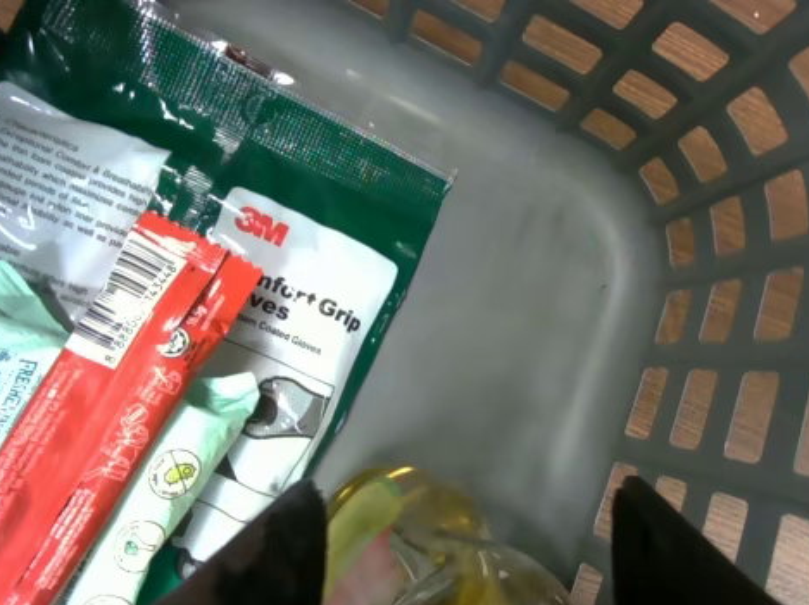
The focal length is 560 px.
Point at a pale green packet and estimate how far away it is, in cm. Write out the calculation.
Position in the image: (202, 430)
Endpoints: (130, 482), (183, 515)
Span in pixels = sqrt((183 - 130)**2 + (515 - 482)**2) = 62 px
True span ~ 1.6 cm
Depth = focal length * true span / span in pixels = 560 * 1.6 / 62 = 14.5 cm
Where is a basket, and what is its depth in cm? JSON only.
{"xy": [711, 311], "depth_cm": 18.9}
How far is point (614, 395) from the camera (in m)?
0.213
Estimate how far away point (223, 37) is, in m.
0.190
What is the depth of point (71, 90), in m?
0.171
